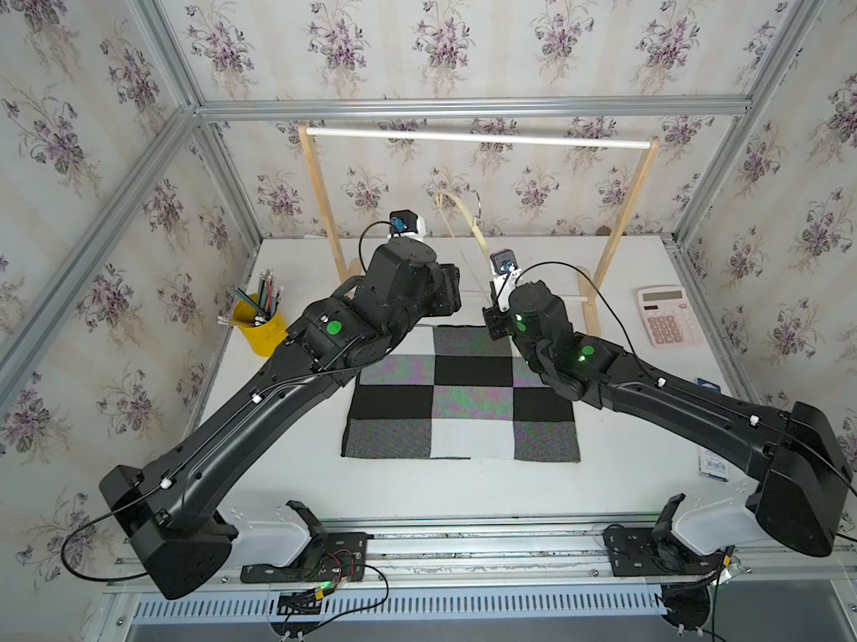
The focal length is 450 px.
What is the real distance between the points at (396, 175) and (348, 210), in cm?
16.8
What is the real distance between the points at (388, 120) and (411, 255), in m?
0.654
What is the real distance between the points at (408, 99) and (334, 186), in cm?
31.7
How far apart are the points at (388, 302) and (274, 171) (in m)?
0.813
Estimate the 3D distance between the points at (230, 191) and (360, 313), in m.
0.805
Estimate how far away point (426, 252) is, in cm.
50.2
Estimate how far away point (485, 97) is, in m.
0.982
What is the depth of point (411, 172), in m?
1.125
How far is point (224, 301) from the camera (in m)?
1.114
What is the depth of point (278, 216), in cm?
122.0
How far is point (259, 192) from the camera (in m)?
1.168
